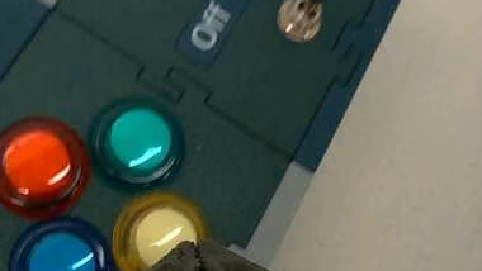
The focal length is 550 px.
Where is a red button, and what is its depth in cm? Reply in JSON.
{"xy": [37, 166], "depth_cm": 17.0}
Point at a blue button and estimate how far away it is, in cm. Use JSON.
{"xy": [61, 266], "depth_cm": 16.7}
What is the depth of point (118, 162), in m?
0.176
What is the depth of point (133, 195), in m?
0.182
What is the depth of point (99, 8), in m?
0.192
